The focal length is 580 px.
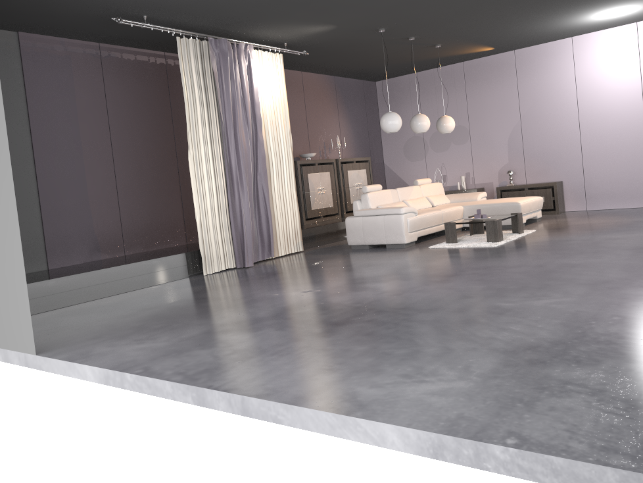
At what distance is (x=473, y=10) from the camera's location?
7.52m

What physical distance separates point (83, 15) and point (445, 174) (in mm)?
7509

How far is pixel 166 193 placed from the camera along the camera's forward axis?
7990 millimetres

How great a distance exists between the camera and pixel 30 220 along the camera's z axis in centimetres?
657

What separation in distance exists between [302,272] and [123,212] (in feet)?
8.67

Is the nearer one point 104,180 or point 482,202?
point 104,180

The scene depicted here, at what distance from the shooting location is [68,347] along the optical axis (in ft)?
13.4

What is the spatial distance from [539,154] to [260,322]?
25.9ft

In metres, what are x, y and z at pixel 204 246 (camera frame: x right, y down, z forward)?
(-1.41, 0.06, 7.04)

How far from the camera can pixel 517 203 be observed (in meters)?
8.37

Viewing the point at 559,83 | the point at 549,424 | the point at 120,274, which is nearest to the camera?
the point at 549,424

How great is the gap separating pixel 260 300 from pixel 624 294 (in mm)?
2804

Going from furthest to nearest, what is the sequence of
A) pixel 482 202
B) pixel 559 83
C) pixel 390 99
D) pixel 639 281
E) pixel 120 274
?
pixel 390 99 → pixel 559 83 → pixel 482 202 → pixel 120 274 → pixel 639 281

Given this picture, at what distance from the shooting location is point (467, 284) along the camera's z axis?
475 cm

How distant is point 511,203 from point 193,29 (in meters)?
4.99

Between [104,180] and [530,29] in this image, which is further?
[530,29]

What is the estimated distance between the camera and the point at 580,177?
10063mm

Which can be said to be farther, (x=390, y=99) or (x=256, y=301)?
(x=390, y=99)

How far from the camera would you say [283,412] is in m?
2.59

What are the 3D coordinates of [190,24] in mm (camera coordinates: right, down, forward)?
(-1562, -2591, 6854)

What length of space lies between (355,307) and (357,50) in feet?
19.5

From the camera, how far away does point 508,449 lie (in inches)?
77.2

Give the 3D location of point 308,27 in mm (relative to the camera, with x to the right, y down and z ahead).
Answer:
(-169, -2803, 7524)
